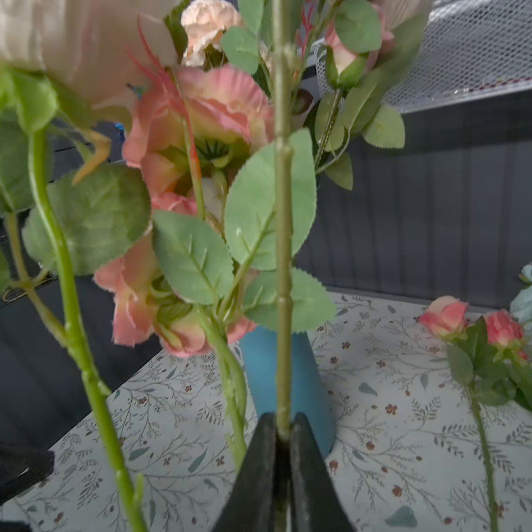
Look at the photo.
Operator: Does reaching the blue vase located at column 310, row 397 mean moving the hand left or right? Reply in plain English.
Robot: With respect to the fingers, the blue vase located at column 310, row 397 is located on the right.
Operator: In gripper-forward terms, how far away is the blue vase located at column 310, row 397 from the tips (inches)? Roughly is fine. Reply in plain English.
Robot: Projected onto the approach axis, the distance from the fingertips to the blue vase located at column 310, row 397 comes to 7 in.
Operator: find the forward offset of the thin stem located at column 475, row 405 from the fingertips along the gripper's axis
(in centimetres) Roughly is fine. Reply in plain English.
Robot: Measured along the approach axis, the fingertips are short of the thin stem located at column 475, row 405 by 21 cm.
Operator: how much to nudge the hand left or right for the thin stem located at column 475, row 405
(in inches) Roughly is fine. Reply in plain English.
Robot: The off-center distance of the thin stem located at column 475, row 405 from the gripper centerline is 10 in right.
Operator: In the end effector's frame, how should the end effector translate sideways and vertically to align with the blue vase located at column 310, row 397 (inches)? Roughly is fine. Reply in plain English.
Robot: To line the gripper up with the blue vase located at column 310, row 397 in its own frame, it should move 1 in right and 8 in down.
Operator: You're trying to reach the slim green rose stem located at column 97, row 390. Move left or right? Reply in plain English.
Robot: For alignment with the slim green rose stem located at column 97, row 390, the direction of travel is left.
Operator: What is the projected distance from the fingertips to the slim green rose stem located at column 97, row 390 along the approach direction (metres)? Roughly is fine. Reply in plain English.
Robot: The axial distance from the jaws to the slim green rose stem located at column 97, row 390 is 0.01 m.
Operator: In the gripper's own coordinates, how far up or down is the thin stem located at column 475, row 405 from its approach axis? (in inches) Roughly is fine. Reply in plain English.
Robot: For the arm to point straight at the thin stem located at column 475, row 405, its up/down shift in the gripper's frame is 10 in down.
